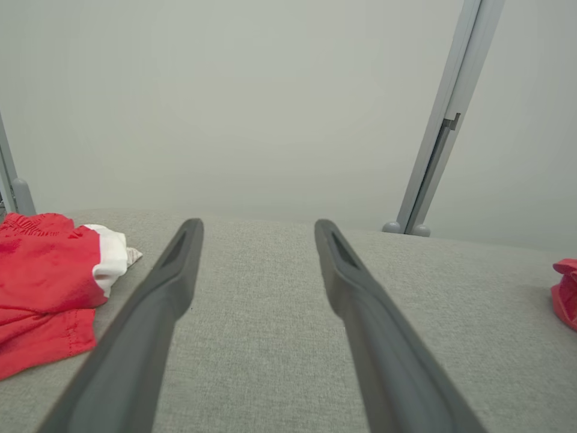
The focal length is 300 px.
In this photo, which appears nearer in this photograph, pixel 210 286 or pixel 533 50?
pixel 210 286

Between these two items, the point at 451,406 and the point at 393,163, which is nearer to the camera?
the point at 451,406

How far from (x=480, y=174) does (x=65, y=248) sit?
29.85 inches

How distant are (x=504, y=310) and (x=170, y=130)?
646mm

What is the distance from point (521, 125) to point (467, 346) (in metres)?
0.57

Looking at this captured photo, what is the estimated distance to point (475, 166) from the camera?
2.162 feet

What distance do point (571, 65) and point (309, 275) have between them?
67.3cm

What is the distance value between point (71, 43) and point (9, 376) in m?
0.65

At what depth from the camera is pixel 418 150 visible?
64.6cm

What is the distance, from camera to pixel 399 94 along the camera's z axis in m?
0.59

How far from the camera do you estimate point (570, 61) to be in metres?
0.56

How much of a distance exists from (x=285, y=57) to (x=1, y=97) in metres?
0.66

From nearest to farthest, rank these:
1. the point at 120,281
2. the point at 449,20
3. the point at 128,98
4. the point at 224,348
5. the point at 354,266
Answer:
the point at 354,266 → the point at 224,348 → the point at 120,281 → the point at 449,20 → the point at 128,98

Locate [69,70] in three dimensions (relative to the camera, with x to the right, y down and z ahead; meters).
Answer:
(-0.467, -0.312, 0.577)

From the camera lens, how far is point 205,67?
574 millimetres

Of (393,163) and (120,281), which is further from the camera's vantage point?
(393,163)

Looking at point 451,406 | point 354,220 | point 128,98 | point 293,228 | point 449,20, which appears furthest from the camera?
point 354,220

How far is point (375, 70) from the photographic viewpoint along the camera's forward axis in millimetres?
573

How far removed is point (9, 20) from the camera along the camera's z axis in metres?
0.53

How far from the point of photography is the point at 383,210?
0.72 m

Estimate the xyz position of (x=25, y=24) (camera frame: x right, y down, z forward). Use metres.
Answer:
(-0.541, -0.396, 0.534)

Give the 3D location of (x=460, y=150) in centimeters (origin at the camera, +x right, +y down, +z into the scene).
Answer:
(36.7, -14.1, 64.3)

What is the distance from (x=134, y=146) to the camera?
653 millimetres
